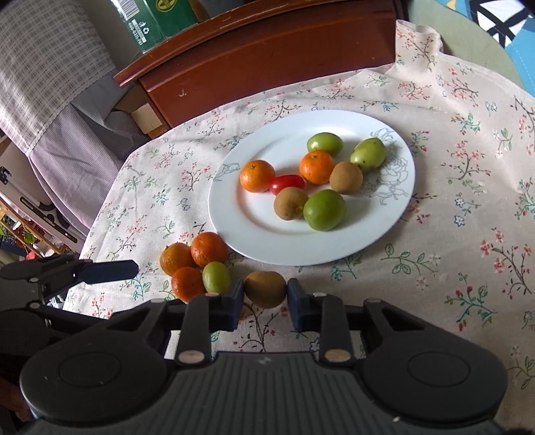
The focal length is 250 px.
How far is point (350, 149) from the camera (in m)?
0.23
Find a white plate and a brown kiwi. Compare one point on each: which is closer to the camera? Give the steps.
White plate: pixel (244, 218), depth ≈ 22.5 cm
Brown kiwi: pixel (288, 204), depth ≈ 19.5 cm
Depths: 19.5 < 22.5
Closer: brown kiwi
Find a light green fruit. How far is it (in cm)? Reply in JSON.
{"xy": [216, 274], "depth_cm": 18.7}
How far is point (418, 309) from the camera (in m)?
0.13
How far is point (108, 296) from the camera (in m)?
0.24
